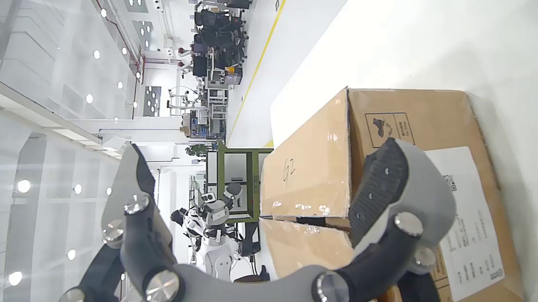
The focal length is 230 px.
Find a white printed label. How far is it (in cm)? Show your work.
Pixel: (469, 233)
Opposite edges: (449, 148), (479, 291)
Apparent size = √((479 - 449)² + (291 - 148)²) = 146 px
True size ≈ 13.7 cm
Distance from the camera = focal length × true size / apparent size = 230 × 13.7 / 146 = 21.6 cm
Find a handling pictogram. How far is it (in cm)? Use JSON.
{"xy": [387, 128], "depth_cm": 21.4}
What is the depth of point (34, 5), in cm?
353.0
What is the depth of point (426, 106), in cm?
22.9
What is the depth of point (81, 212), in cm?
490.1
